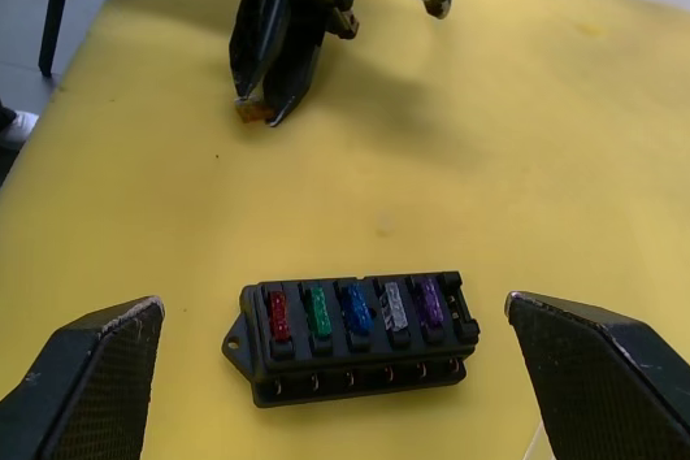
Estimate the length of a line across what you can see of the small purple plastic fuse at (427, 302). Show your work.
Physical size ≈ 2.1 cm
Opposite edges: (423, 278), (432, 327)
Size in pixels = √((432 - 423)² + (327 - 278)²) = 50 px
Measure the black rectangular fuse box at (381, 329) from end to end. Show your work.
Physical size ≈ 10.4 cm
Opposite edges: (222, 349), (474, 319)
Size in pixels = √((474 - 222)² + (349 - 319)²) = 254 px
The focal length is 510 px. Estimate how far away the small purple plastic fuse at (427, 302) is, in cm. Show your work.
Distance = focal length × physical size / size in pixels = 510 × 2.1 / 50 = 21.4 cm
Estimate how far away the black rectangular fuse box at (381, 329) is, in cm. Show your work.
Distance = focal length × physical size / size in pixels = 510 × 10.4 / 254 = 20.9 cm
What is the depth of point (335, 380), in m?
0.199
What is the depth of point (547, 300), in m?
0.092
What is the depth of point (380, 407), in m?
0.215
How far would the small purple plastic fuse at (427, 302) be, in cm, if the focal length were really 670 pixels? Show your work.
Distance = focal length × physical size / size in pixels = 670 × 2.1 / 50 = 28.1 cm
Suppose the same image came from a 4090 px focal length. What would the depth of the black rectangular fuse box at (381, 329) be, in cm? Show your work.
Distance = focal length × physical size / size in pixels = 4090 × 10.4 / 254 = 167.5 cm
